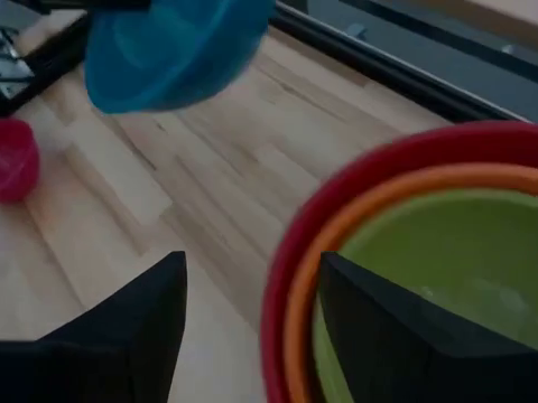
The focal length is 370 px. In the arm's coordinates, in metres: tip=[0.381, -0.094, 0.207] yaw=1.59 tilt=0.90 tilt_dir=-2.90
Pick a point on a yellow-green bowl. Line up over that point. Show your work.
Yellow-green bowl: at (447, 258)
Where the gripper would land: (290, 334)
Gap right in the image: about 0.109 m
Gap up in the image: about 0.054 m
Image right, in the arm's axes = (cos(yaw), sin(yaw)) = (cos(1.59), sin(1.59)) = (-0.019, 1.000)
Image up, in the arm's axes = (-sin(yaw), cos(yaw)) = (-1.000, -0.019)
Move = gap right * image right + gap up * image up = 0.109 * (-0.019, 1.000) + 0.054 * (-1.000, -0.019) = (-0.056, 0.108) m
New position = tip + move = (0.381, -0.094) + (-0.056, 0.108) = (0.325, 0.014) m
Distance to move = sqrt((-0.056)^2 + 0.108^2) = 0.122 m
Lined up before moving (within 0.02 m)? 0.122 >= 0.02, so no
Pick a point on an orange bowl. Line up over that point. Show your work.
Orange bowl: at (325, 242)
Where the gripper would land: (290, 334)
Gap right in the image: about 0.027 m
Gap up in the image: about 0.053 m
Image right, in the arm's axes = (cos(yaw), sin(yaw)) = (cos(1.59), sin(1.59)) = (-0.019, 1.000)
Image up, in the arm's axes = (-sin(yaw), cos(yaw)) = (-1.000, -0.019)
Move = gap right * image right + gap up * image up = 0.027 * (-0.019, 1.000) + 0.053 * (-1.000, -0.019) = (-0.054, 0.026) m
New position = tip + move = (0.381, -0.094) + (-0.054, 0.026) = (0.327, -0.068) m
Distance to move = sqrt((-0.054)^2 + 0.026^2) = 0.060 m
Lined up before moving (within 0.02 m)? 0.060 >= 0.02, so no
